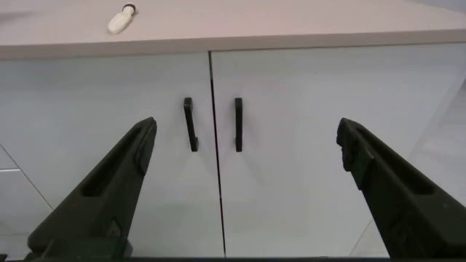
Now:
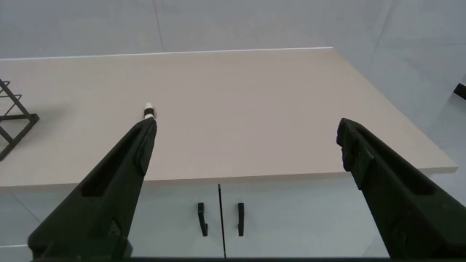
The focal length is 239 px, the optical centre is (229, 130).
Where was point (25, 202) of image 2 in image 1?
out of view
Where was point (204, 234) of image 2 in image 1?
[194, 149]
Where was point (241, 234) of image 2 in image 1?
[239, 150]
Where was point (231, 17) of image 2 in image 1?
out of view
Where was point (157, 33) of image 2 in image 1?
out of view
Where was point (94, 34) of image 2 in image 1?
out of view
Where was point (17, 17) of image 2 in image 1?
out of view
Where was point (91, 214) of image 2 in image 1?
on the gripper
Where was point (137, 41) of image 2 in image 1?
out of view
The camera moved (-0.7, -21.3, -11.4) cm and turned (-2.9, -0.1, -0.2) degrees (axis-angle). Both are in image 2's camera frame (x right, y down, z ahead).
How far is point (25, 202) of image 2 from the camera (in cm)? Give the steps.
Match in image 1: out of view, so can't triangulate
Depth: about 44.7 cm
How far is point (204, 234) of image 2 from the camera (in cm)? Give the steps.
Match in image 1: (194, 149)
Lens distortion: small
Corrected for the turn = (194, 149) rotated by (2.9, 0.1, 0.2) degrees = (194, 137)
Parallax in y = 137 - 234 = -97 px
Pixels from centre = 137 - 130 = 7 px
Depth = (focal length * move down - pixels from centre * move ahead) / parallax = (239 * (-21.3) - 7 * (-11.4)) / (-97) = (-5090.7 - (-79.8)) / (-97) = -5010.9 / (-97) = 51.7 cm
